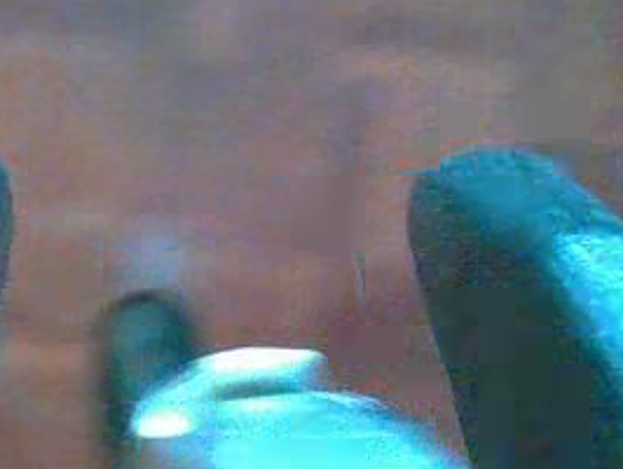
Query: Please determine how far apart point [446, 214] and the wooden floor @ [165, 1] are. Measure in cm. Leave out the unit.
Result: 55.8
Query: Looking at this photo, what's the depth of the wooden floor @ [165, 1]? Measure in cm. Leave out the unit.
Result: 62.2
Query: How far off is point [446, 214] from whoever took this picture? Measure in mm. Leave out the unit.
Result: 98
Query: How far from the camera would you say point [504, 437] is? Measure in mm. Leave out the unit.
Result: 87
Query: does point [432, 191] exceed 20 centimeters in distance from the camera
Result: no
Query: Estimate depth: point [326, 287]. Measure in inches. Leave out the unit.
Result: 26.1
